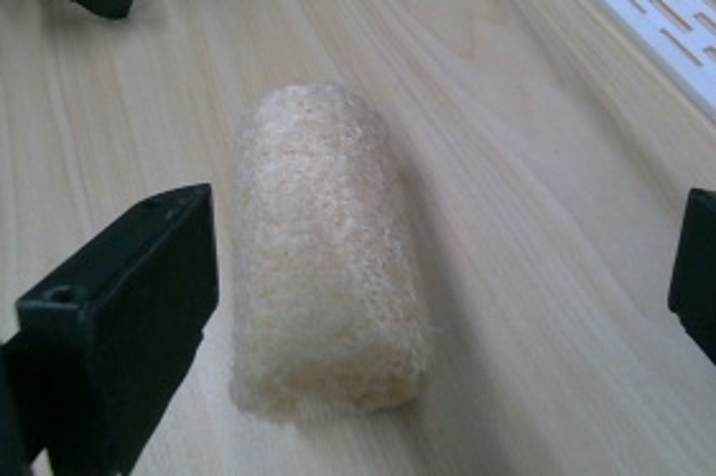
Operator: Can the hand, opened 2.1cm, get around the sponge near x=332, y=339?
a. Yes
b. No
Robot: b. No
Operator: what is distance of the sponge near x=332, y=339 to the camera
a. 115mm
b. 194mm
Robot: a. 115mm
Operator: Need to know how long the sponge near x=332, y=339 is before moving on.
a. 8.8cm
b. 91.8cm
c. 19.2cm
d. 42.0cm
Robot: a. 8.8cm
